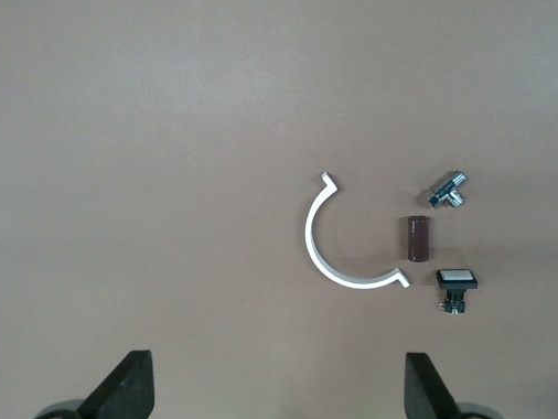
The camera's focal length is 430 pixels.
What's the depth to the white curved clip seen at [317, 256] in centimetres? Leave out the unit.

61.4

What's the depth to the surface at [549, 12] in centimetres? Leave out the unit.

52.1

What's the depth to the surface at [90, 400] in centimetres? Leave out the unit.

12.0

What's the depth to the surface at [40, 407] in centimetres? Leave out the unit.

77.1

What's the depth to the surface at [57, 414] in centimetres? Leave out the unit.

11.3

